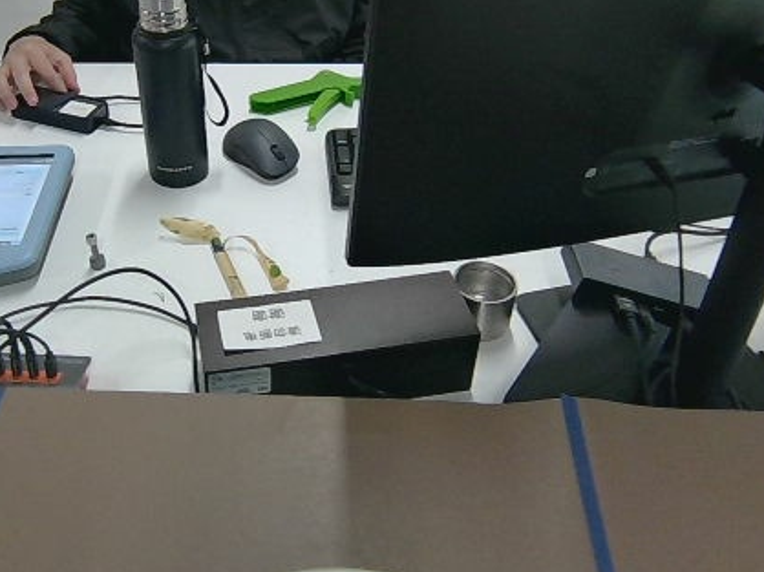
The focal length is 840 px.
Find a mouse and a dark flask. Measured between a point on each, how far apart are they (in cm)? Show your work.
Mouse: at (254, 143), depth ≈ 98.5 cm
Dark flask: at (167, 42), depth ≈ 86.3 cm
Offset across the image ≈ 12.7 cm
Depth offset = 98.5 - 86.3 = 12.2 cm
Straight-line distance = sqrt(offset across the image^2 + depth offset^2) = sqrt(12.7^2 + 12.2^2) = 17.6 cm
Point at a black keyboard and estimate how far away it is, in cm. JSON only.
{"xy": [340, 139], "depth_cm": 100.6}
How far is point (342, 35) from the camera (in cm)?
134.9
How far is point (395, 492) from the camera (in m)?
0.528
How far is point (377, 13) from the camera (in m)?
0.506
